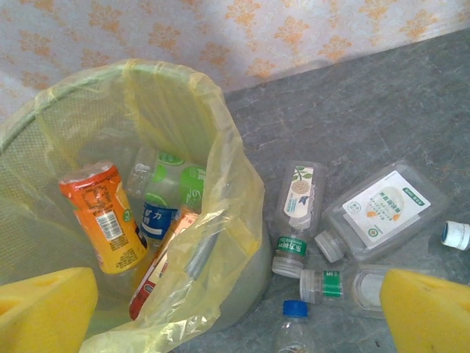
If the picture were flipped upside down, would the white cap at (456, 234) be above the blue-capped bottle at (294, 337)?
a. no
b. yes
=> a
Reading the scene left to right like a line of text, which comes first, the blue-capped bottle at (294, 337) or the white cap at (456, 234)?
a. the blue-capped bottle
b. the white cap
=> a
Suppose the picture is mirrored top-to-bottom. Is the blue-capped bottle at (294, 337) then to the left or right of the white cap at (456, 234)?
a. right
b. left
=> b
